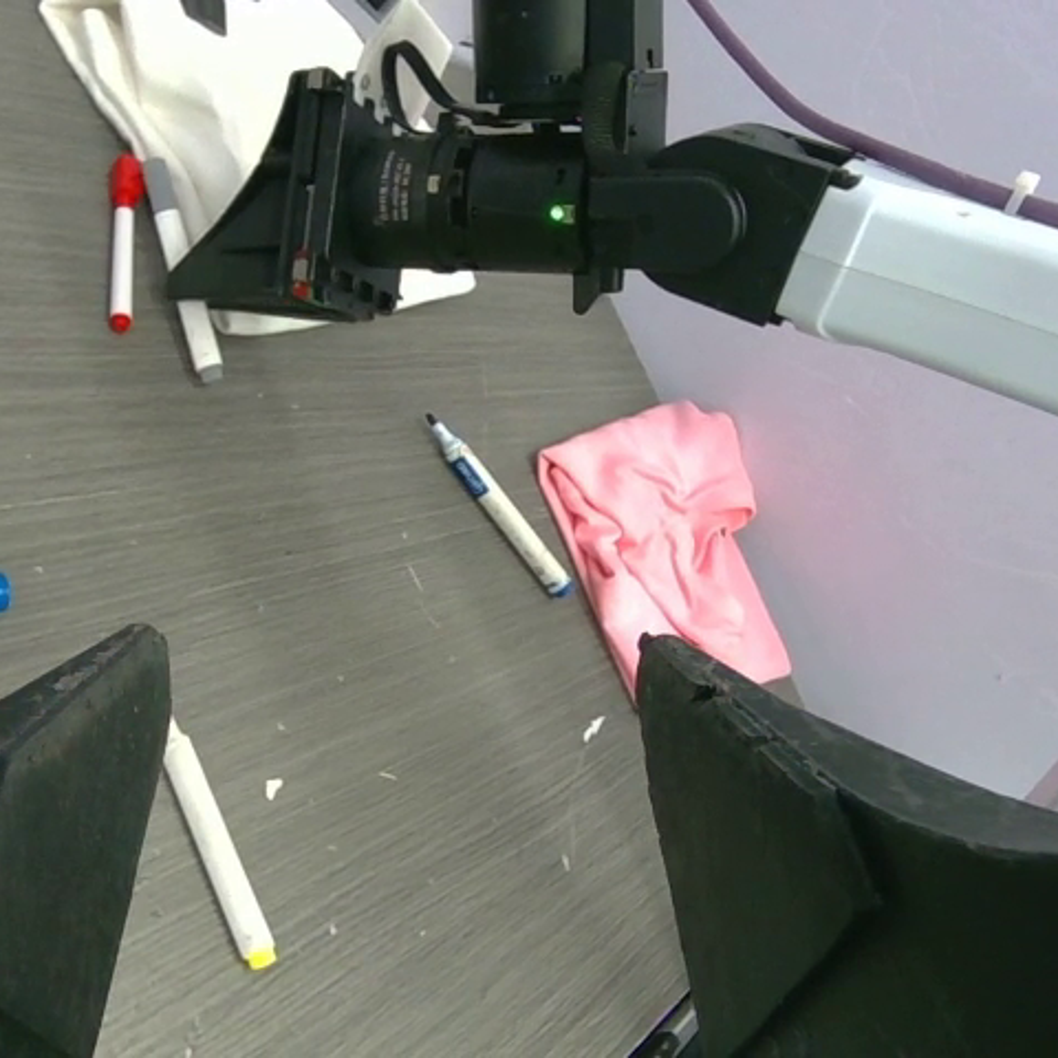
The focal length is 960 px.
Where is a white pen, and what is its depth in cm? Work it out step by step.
Position in the image: (459, 452)
Edge pixels: (426, 415), (565, 594)
Apparent size = sqrt((565 - 426)^2 + (594 - 415)^2) = 227 px
Physical size ≈ 13.8 cm
Distance from the camera = focal length * physical size / apparent size = 960 * 13.8 / 227 = 58.4 cm
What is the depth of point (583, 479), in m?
0.643
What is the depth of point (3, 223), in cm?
42.8
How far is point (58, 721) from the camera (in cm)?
10.3
